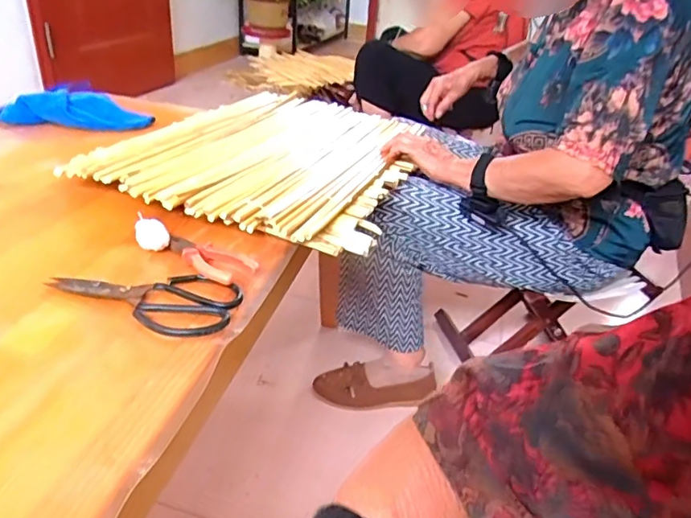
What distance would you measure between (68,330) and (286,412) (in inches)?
22.02

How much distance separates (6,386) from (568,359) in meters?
0.429

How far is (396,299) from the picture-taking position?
0.915 meters

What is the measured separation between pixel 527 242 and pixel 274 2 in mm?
2076

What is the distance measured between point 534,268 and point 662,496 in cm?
66.4

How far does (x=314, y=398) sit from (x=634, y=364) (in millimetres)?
848

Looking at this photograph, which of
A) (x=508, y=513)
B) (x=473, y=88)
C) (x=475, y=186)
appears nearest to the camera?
(x=508, y=513)

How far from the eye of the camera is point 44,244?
2.075 ft

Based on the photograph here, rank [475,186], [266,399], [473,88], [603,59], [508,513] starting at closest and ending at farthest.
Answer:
[508,513], [603,59], [475,186], [266,399], [473,88]

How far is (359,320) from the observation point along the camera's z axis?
993 millimetres

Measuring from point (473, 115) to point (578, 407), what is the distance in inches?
42.57

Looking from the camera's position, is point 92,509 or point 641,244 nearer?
point 92,509

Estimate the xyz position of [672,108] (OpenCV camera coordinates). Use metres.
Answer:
(0.447, -0.206, 0.744)

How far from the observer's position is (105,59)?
6.866 feet

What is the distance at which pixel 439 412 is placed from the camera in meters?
0.287

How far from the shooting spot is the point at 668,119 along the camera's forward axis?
29.66 inches

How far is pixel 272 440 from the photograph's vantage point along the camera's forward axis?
0.948m

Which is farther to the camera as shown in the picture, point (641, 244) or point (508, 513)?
point (641, 244)

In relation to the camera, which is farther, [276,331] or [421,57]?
[421,57]

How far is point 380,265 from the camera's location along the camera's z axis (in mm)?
888

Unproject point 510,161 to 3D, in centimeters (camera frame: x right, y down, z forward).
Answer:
(22.2, -13.2, 73.4)

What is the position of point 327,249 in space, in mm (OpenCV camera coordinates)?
(-21, -11, 654)

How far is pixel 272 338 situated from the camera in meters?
1.159
